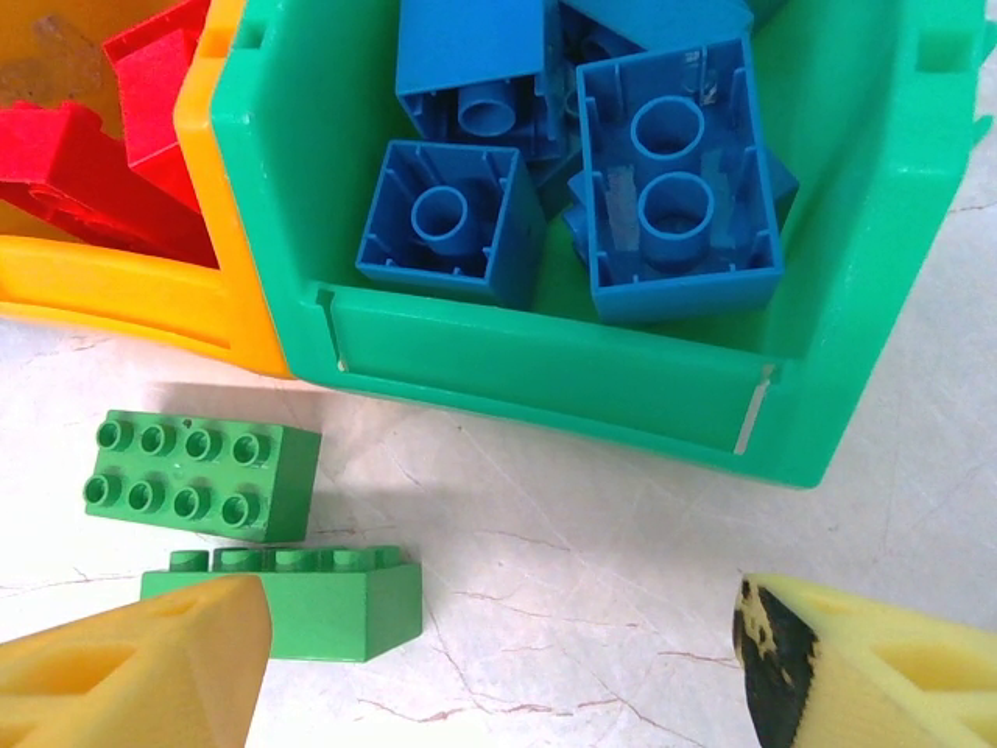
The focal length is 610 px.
Estimate how far from the lens the studs-up green brick at pixel (229, 479) is. [millimeters]
~167 millimetres
how wide the studs-up green brick at pixel (229, 479) is, in millimeters?
~31 millimetres
What's the overall length of the studs-up green brick at pixel (229, 479), in millimeters?
~66 millimetres
